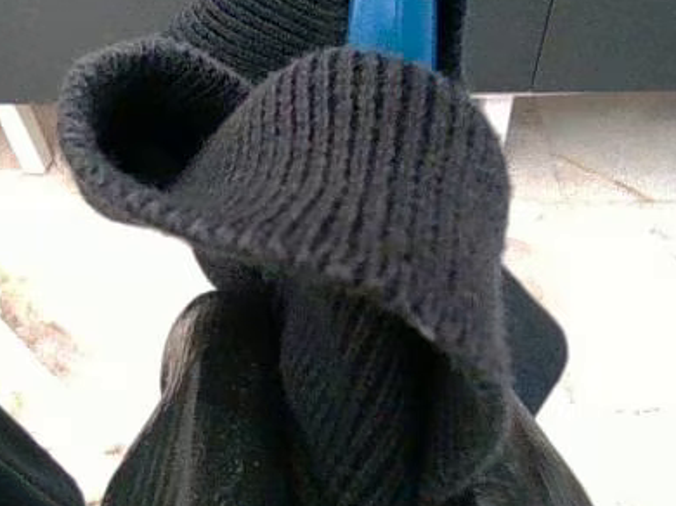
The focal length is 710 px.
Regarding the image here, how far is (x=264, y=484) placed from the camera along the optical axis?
5.8cm

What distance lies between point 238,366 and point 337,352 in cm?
1.2

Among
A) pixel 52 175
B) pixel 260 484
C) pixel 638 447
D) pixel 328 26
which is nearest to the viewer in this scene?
pixel 260 484

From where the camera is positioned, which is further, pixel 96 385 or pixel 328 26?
pixel 96 385

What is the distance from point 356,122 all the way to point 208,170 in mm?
15

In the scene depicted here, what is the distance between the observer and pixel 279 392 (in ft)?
0.22

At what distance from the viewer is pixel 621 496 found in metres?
0.80

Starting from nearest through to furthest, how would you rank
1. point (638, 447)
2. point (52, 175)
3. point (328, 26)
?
point (328, 26), point (638, 447), point (52, 175)

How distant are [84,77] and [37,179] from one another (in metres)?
1.19

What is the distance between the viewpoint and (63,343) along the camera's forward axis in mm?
943

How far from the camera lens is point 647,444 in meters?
0.84

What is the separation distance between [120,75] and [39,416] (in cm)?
91.5

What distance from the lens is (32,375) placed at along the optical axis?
91.3 centimetres

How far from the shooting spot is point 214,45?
0.09 m

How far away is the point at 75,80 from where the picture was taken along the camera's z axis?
6.7 cm

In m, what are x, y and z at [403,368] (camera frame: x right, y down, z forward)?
(0.005, 0.010, 0.061)

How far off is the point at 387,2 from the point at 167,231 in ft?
0.12

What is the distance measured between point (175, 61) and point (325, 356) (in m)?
0.04

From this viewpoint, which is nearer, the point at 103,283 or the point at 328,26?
the point at 328,26

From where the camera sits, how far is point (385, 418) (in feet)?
0.20

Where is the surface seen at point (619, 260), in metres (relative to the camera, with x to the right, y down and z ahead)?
(0.385, 0.012, 1.003)

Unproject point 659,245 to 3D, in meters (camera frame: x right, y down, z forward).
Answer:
(0.444, -0.010, 1.018)

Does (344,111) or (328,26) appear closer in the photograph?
(344,111)
